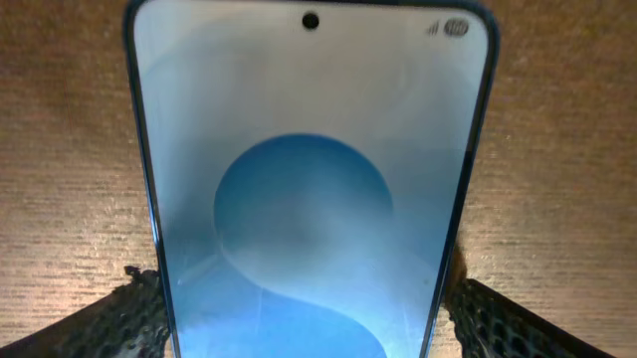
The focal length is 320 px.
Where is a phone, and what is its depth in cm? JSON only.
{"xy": [311, 100], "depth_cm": 6.8}
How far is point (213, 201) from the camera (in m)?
0.077
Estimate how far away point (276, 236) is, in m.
0.081
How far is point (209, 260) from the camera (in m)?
0.084
